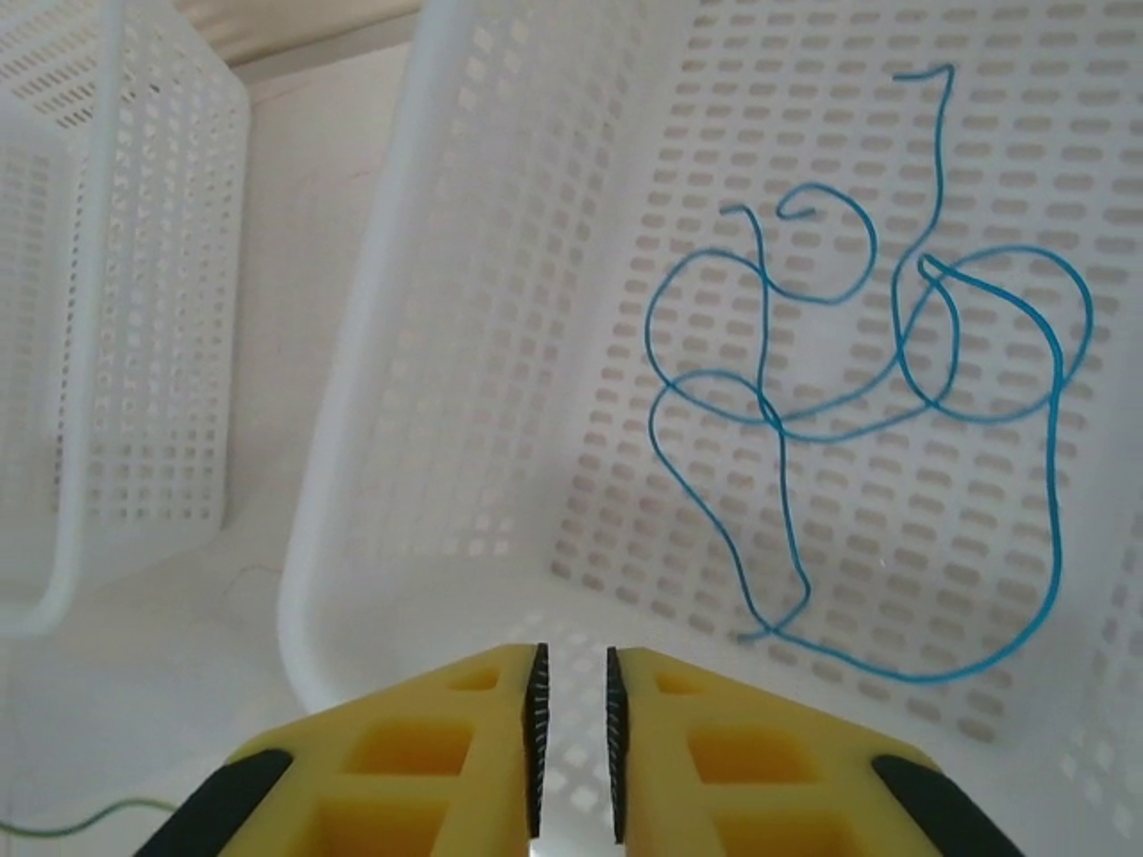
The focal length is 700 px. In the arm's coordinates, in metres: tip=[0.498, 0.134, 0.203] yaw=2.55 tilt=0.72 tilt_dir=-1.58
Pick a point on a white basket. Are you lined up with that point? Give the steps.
White basket: at (490, 500)
Spot straight below the gripper: (791, 576)
Offset right in the picture ≈ -0.114 m
Offset up in the picture ≈ 0.027 m
Picture right, in the arm's axes = (cos(yaw), sin(yaw)) = (cos(2.55), sin(2.55)) = (-0.830, 0.558)
Picture up, in the arm's axes = (-sin(yaw), cos(yaw)) = (-0.558, -0.830)
Move = offset right × picture right + offset up × picture up = -0.114 × (-0.830, 0.558) + 0.027 × (-0.558, -0.830) = (0.080, -0.086) m
Target = tip + move = (0.498, 0.134) + (0.080, -0.086) = (0.578, 0.048) m
Length of the move = √(0.080² + (-0.086)²) = 0.117 m
Lined up (within 0.02 m)? 0.117 ≥ 0.02, so no
